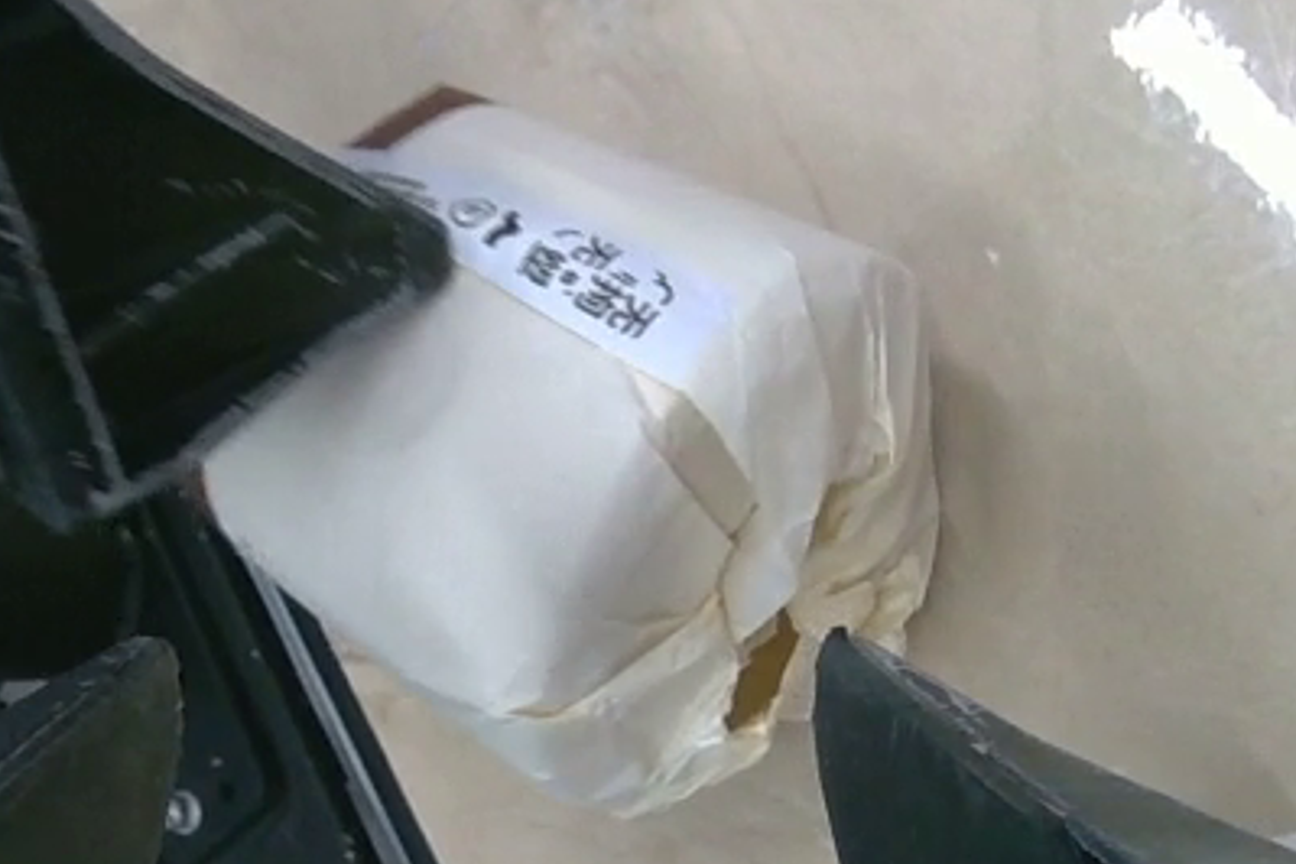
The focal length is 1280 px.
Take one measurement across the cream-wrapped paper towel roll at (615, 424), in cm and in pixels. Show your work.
Real size: about 10.2 cm
Edge pixels: (468, 729), (727, 194)
Size in pixels = sqrt((727 - 468)^2 + (729 - 194)^2) = 594 px
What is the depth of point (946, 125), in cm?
27.8
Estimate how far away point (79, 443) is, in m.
0.172
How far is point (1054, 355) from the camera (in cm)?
26.1
